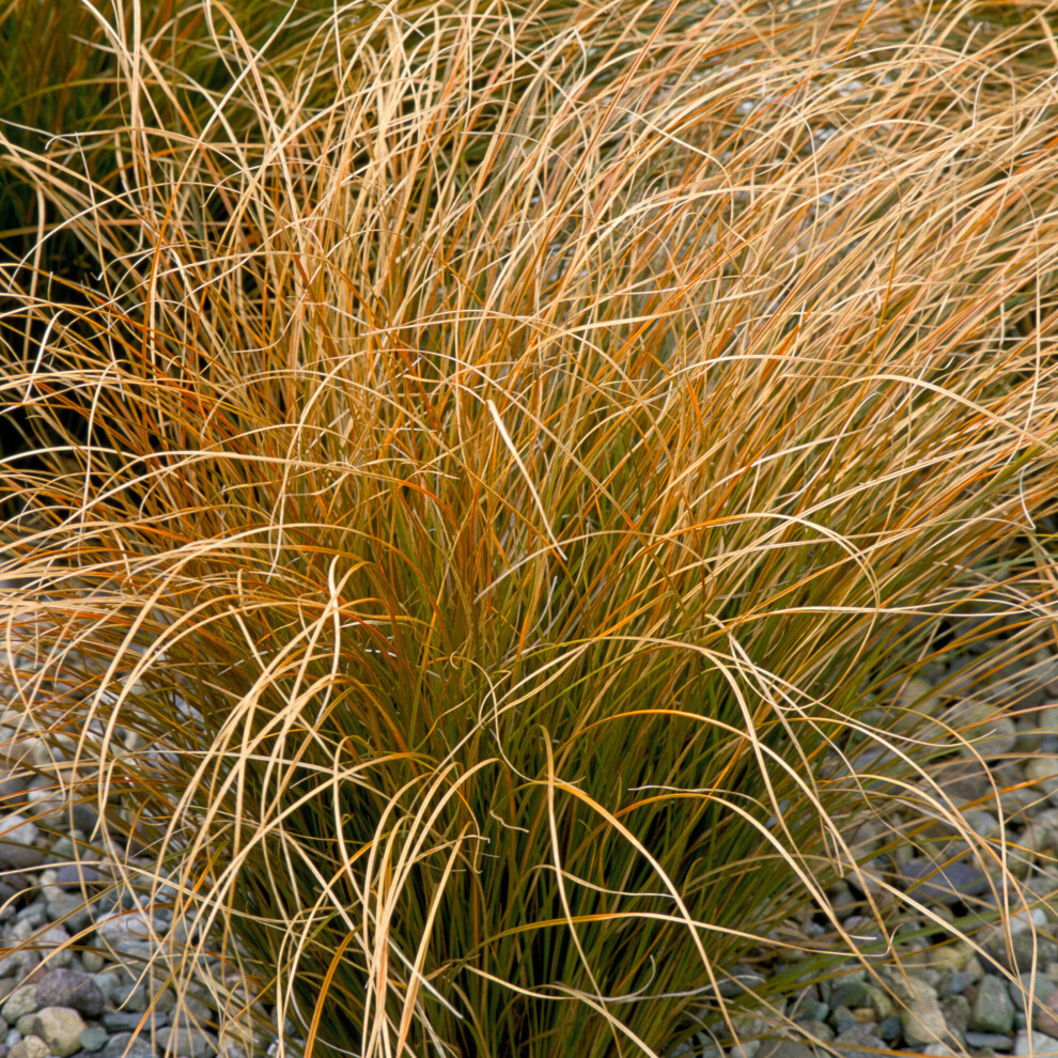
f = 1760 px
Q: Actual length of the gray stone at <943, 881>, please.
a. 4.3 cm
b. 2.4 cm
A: a. 4.3 cm
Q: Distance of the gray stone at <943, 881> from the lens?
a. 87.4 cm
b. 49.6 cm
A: a. 87.4 cm
